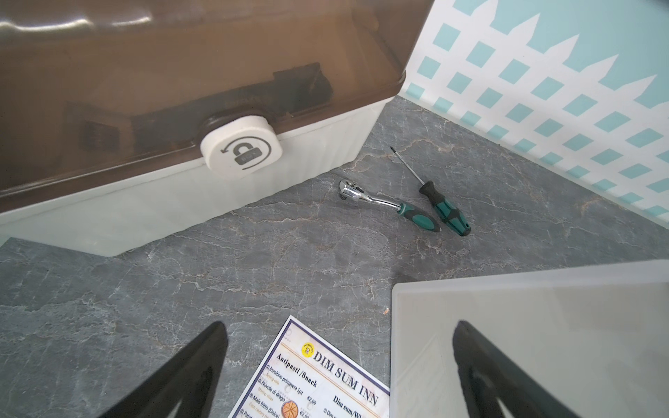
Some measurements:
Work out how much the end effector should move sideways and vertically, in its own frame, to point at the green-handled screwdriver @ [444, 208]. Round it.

You'd move 6 in to the right and 3 in down.

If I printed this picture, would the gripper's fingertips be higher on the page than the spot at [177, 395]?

Yes.

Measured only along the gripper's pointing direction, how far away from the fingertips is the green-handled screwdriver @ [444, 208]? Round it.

9 in forward.

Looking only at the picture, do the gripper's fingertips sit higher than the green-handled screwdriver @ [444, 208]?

No.

